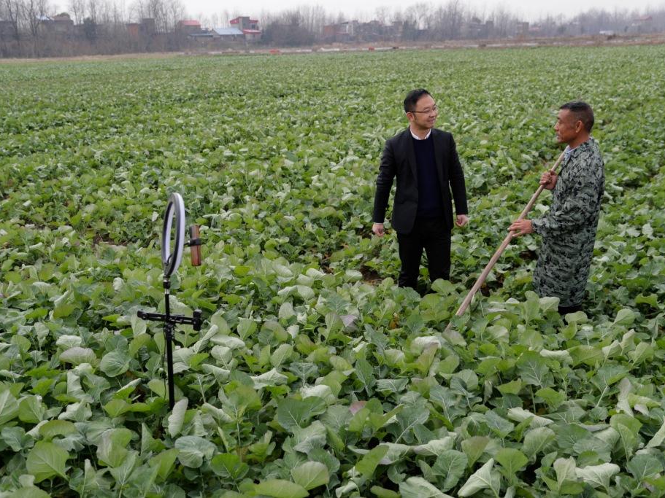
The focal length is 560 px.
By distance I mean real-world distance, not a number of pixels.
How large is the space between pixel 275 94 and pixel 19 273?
59.0 feet

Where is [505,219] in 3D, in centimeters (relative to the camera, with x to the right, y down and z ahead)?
(191, -32, 618)

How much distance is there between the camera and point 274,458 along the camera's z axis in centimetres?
232

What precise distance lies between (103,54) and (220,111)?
6458 centimetres

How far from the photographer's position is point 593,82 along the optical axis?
19.6 m

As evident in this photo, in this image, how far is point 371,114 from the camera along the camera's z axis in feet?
50.1

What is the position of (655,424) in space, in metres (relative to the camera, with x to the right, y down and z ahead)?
(1.36, 0.74, 2.36)

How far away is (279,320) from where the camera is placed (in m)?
3.42

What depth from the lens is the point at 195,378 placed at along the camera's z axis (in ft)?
8.93

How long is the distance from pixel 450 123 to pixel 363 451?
36.9 feet

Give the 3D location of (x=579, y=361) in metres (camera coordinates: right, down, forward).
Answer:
(1.27, 0.58, 2.87)

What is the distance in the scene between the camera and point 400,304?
380 cm

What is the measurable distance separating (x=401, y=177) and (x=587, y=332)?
5.69 feet

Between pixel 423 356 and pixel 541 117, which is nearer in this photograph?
pixel 423 356

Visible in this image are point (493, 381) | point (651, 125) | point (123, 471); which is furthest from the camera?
point (651, 125)

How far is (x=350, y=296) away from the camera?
399 cm

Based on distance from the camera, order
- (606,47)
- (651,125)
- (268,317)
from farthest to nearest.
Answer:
(606,47)
(651,125)
(268,317)

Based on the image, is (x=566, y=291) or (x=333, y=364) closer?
(x=333, y=364)

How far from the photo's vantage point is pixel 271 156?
9.98 m

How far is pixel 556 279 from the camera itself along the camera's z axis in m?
4.25

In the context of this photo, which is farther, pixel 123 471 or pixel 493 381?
pixel 493 381

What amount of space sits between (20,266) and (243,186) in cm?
330

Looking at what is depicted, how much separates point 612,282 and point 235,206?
15.6ft
